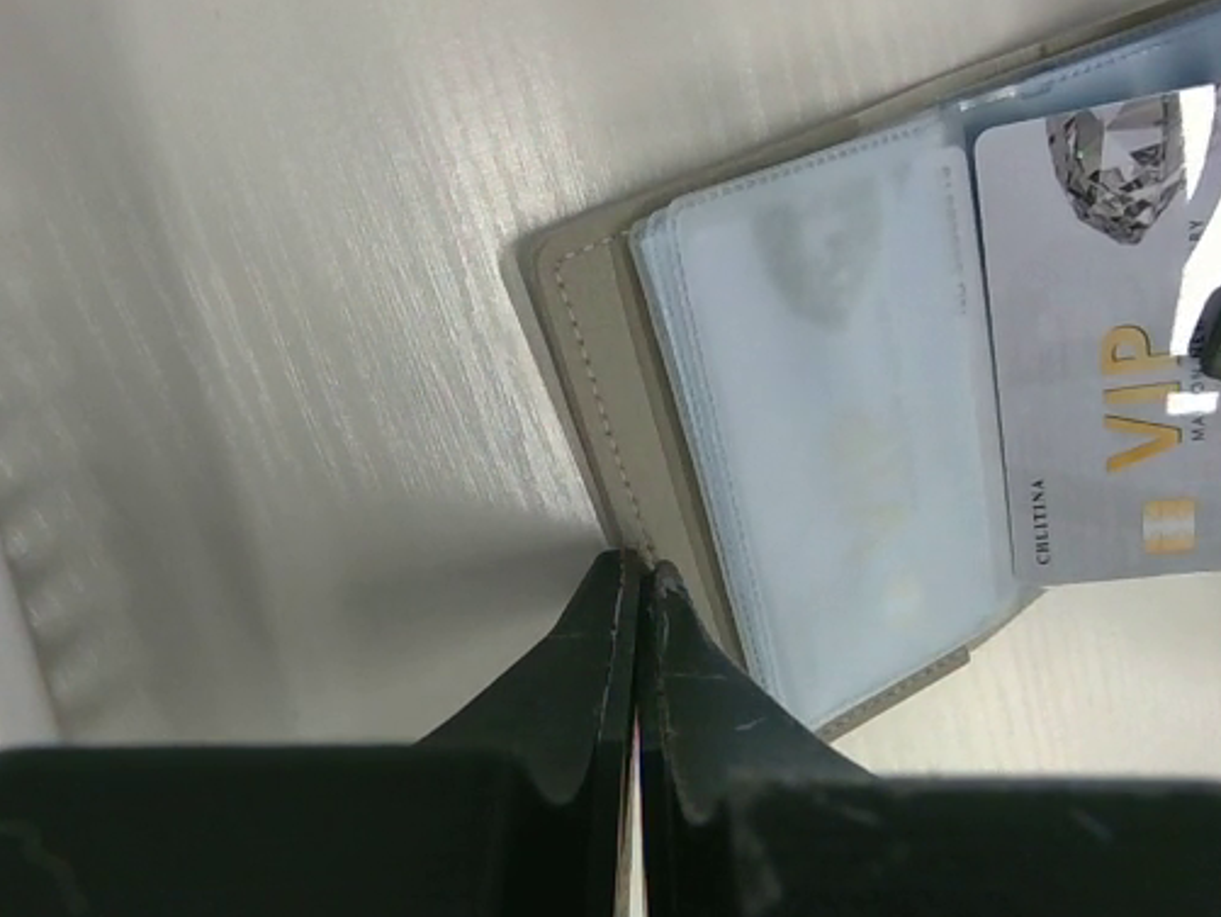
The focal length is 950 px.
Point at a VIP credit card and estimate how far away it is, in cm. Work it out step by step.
Position in the image: (1146, 468)
Edges: (1170, 93), (1214, 568)
Size in pixels = √((1214 - 1170)² + (568 - 93)²) = 477 px
Actual size ≈ 8.4 cm
Distance from the camera = focal length · actual size / size in pixels = 950 · 8.4 / 477 = 16.7 cm
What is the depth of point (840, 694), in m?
0.17
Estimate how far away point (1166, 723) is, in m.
0.23
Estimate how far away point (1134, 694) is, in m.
0.22
